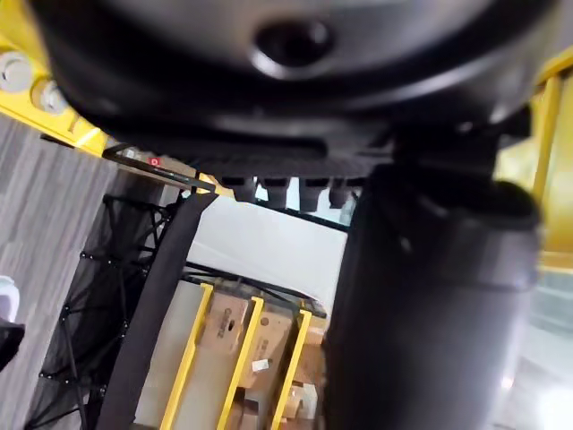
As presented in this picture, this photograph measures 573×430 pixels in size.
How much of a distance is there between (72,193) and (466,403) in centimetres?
156.4

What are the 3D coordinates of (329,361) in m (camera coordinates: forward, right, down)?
(0.062, 0.007, 0.030)

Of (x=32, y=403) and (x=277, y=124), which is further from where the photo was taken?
(x=32, y=403)

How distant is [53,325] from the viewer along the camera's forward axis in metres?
1.314

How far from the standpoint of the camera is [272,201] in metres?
0.127

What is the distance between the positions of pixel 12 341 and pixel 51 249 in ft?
3.383

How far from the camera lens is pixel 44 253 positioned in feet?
3.705

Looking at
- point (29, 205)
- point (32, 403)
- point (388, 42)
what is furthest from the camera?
point (32, 403)

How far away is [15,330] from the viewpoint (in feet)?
1.276

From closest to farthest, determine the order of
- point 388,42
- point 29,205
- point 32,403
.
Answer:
point 388,42 < point 29,205 < point 32,403

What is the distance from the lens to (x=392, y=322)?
4.8 centimetres

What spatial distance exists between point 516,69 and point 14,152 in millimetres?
1298

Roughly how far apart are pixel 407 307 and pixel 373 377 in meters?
0.015

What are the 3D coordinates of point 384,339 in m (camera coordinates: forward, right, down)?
(0.049, 0.016, 0.020)

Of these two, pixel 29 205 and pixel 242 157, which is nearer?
pixel 242 157

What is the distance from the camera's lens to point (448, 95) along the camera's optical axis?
43mm

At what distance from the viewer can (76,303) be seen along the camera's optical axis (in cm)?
144.9

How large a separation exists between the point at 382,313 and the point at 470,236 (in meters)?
0.019

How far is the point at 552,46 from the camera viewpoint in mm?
39

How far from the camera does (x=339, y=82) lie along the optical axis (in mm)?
43

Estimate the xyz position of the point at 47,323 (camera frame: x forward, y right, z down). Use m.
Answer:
(1.271, -1.191, 0.449)

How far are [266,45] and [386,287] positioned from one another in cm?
4.5

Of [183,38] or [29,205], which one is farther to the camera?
[29,205]
